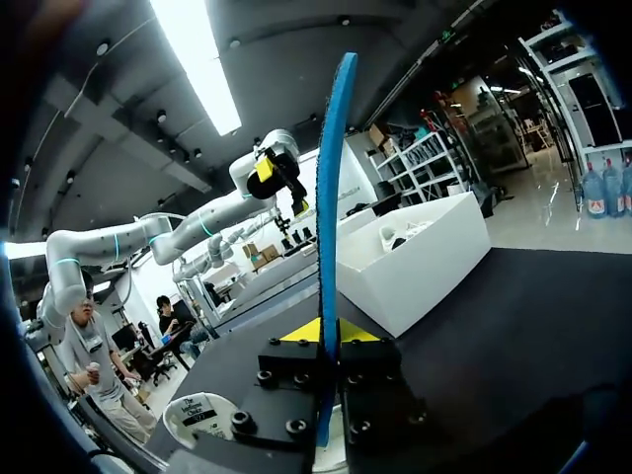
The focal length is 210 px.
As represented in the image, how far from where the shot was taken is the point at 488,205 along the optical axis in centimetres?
231.2

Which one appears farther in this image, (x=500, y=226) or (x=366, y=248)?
(x=500, y=226)

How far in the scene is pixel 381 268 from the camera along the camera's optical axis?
296 mm

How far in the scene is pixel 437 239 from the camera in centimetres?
31.8

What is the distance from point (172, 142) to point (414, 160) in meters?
4.194

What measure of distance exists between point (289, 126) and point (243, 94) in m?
1.954

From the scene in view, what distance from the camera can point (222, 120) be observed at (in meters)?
1.740

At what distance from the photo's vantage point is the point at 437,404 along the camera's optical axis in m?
0.154

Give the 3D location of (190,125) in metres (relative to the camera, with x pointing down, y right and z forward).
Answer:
(-1.851, -2.227, 2.324)

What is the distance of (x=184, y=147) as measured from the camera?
2.725 metres

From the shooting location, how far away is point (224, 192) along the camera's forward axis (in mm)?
4255

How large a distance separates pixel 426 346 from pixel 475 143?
11.513 ft

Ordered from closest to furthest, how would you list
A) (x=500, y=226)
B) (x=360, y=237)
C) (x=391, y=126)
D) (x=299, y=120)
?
(x=360, y=237) < (x=500, y=226) < (x=391, y=126) < (x=299, y=120)

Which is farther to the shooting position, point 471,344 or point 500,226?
point 500,226

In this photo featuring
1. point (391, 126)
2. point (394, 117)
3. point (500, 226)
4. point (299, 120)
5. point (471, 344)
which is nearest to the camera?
point (471, 344)

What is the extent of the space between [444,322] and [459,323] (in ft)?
0.089

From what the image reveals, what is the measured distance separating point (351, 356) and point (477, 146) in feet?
12.059

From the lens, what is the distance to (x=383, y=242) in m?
0.628

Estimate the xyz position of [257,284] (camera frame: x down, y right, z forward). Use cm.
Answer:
(37.9, -66.8, 177.0)

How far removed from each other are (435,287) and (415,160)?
363.9 centimetres

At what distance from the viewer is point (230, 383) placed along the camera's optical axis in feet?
1.268

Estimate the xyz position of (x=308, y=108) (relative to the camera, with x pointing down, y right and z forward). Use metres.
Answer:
(-2.987, -0.498, 3.881)

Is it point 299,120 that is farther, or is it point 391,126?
point 299,120
